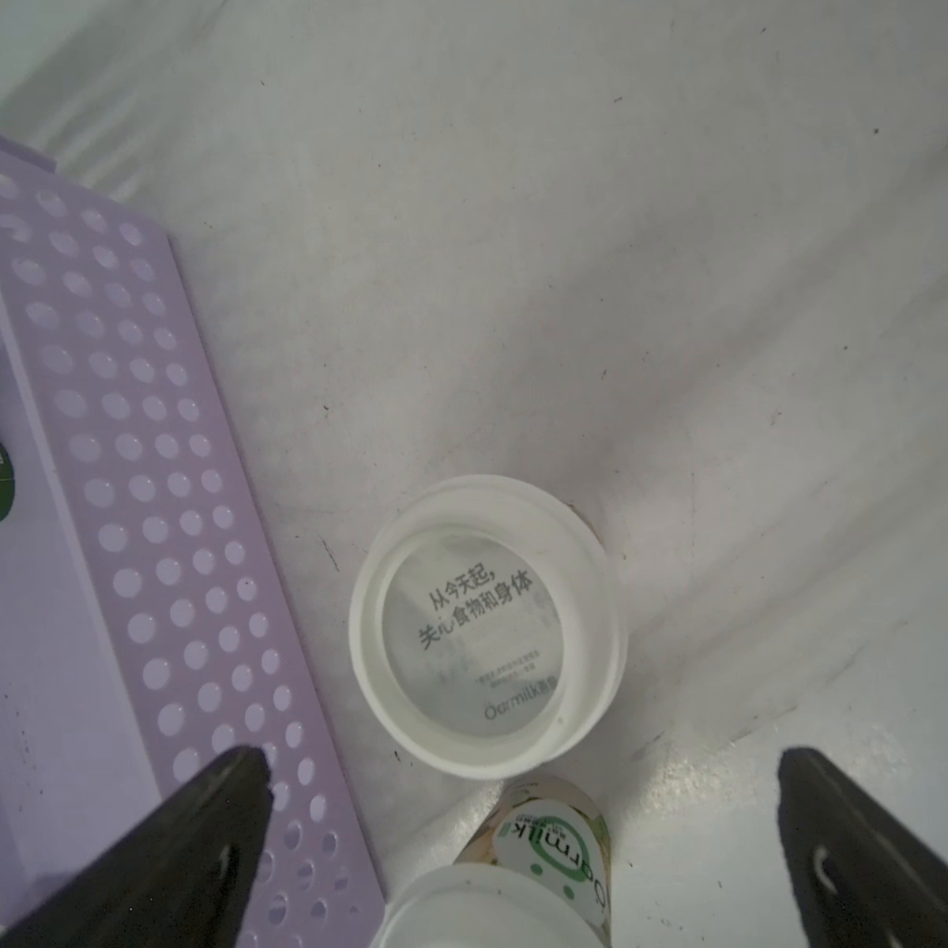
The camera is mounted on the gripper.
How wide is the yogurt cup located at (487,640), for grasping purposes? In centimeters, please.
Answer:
Looks like 7.1 cm.
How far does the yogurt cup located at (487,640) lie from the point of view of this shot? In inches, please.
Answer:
The camera is 5.5 in from the yogurt cup located at (487,640).
